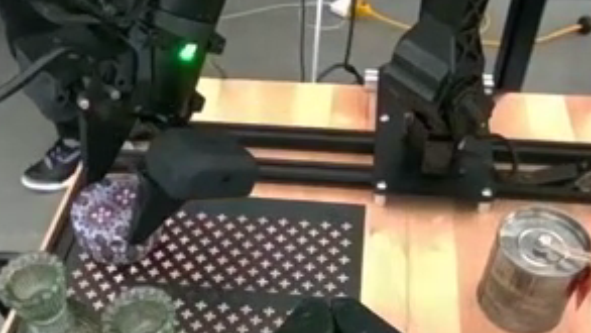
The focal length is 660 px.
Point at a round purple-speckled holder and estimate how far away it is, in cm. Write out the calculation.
Position in the image: (107, 198)
Edge pixels: (97, 183), (127, 262)
Size in the image = sqrt((127 - 97)^2 + (262 - 183)^2) = 85 px
True size: about 6.2 cm
Depth = focal length * true size / size in the image = 660 * 6.2 / 85 = 48.1 cm
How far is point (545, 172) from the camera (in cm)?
67.3
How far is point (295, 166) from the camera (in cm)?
71.2
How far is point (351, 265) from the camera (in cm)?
46.9
